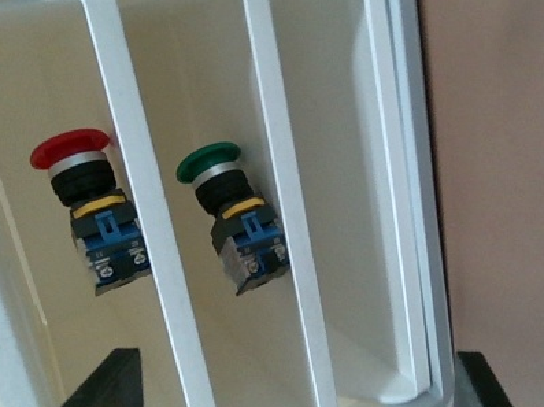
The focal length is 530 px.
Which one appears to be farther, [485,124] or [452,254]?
[452,254]

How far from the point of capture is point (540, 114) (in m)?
0.219

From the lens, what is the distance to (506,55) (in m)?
0.228

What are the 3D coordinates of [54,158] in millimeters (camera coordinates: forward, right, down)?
(272, -106, -23)

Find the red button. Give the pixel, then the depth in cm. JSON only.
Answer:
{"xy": [89, 206], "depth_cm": 27.0}

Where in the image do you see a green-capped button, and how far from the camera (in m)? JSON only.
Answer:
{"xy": [233, 217], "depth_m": 0.280}

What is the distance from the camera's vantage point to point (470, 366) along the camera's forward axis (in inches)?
5.31

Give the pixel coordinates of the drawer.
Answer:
(95, 119)

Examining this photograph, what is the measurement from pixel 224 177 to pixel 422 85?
118 mm

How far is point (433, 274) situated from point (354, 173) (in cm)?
7.8

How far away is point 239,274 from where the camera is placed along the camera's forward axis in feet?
0.913

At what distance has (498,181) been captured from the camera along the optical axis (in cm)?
25.2

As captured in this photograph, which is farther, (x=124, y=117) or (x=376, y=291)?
(x=376, y=291)

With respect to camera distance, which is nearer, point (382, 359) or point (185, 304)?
point (185, 304)

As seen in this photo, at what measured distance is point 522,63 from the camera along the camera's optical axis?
8.68 inches

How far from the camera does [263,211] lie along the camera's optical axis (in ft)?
0.927

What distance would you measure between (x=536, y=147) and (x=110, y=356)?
191 millimetres

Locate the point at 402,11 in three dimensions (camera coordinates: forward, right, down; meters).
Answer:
(0.262, 0.066, -0.098)

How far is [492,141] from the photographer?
0.249 meters

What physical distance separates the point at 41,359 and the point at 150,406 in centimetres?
13.4
